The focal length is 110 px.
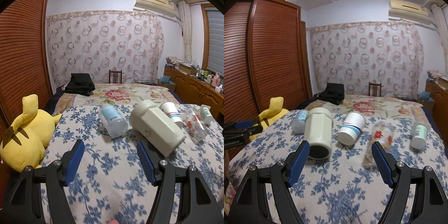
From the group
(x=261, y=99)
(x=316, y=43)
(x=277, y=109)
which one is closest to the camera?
(x=277, y=109)

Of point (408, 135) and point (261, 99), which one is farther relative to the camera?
point (261, 99)

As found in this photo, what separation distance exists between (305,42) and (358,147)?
210.2cm

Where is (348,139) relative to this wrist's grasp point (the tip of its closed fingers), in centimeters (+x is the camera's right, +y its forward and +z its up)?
(2.6, 14.7, -3.5)

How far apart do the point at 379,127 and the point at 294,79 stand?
1.166m

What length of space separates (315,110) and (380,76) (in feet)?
6.148

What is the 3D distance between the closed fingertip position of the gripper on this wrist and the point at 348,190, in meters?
0.126

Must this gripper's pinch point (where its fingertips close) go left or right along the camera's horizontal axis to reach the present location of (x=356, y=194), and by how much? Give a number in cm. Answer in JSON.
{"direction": "right", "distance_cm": 3.2}

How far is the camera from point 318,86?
2347 millimetres

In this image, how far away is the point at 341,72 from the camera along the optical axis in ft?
6.667

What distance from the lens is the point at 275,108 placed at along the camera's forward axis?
667 millimetres

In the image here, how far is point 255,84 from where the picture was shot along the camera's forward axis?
672mm

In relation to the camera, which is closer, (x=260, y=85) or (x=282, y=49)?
(x=260, y=85)

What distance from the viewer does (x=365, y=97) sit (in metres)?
1.358

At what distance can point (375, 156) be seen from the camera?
0.328 feet

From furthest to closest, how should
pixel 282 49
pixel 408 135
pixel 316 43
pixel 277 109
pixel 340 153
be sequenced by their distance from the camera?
pixel 316 43 → pixel 282 49 → pixel 277 109 → pixel 408 135 → pixel 340 153

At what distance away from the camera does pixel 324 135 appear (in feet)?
0.794

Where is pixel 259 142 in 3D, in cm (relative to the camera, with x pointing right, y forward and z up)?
(-29.0, 31.2, -11.3)

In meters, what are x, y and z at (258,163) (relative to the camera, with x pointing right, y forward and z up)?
(-0.235, 0.225, -0.152)

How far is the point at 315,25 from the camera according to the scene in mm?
1706

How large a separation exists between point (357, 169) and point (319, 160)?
98 millimetres

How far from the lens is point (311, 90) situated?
2.236 m

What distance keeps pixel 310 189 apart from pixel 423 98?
1953 millimetres

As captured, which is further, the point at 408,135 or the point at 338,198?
the point at 408,135

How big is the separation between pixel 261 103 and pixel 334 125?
2.492ft

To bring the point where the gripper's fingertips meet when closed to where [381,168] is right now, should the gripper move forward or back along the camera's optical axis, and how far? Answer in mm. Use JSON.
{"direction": "back", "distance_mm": 48}

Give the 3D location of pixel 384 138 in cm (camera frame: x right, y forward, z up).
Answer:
(11.2, 22.1, -6.0)
